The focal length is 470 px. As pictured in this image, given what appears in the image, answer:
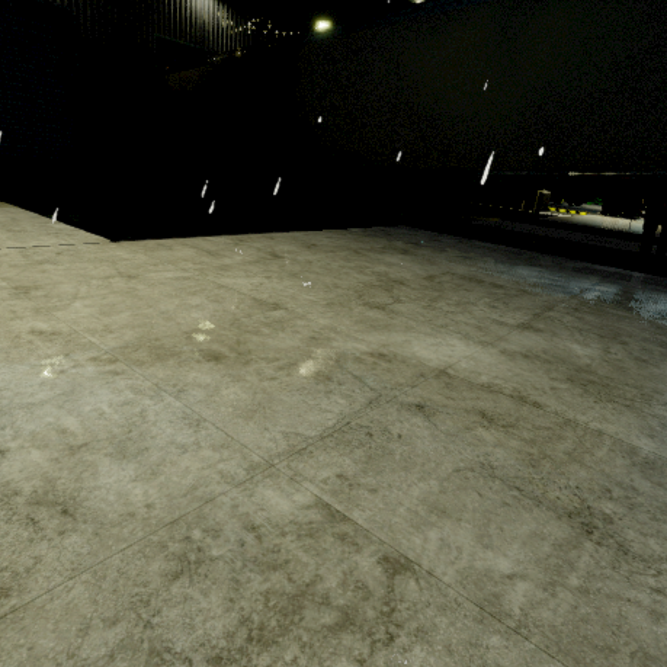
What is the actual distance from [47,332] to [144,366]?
0.70 meters

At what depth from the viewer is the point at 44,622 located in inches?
41.0

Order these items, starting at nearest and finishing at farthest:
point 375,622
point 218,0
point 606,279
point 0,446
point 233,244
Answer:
point 375,622 → point 0,446 → point 233,244 → point 606,279 → point 218,0

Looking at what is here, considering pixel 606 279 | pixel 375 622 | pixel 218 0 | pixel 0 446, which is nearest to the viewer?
pixel 375 622

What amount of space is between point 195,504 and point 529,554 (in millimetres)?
996

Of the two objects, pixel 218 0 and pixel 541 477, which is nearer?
pixel 541 477

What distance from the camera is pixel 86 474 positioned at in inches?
58.8

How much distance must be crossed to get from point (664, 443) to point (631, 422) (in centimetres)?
18

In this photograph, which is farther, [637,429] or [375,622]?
[637,429]

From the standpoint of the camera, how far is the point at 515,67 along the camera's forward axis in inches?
274

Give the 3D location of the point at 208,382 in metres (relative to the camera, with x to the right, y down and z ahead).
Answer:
(-0.57, 0.22, 2.14)

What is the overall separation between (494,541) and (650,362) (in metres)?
2.31

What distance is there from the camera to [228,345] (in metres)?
2.57

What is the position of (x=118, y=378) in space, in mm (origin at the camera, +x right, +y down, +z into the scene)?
(-961, 199, 2092)

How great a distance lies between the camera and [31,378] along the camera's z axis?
201 cm

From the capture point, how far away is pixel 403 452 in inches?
70.2

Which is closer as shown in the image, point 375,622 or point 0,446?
point 375,622

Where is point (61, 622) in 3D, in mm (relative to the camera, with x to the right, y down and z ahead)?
(-597, 634, 1044)

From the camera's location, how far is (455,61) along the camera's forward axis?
752cm

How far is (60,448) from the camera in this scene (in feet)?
5.25

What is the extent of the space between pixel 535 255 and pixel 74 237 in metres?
6.13

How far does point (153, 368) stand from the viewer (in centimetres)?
222

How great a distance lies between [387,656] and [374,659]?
0.03 meters
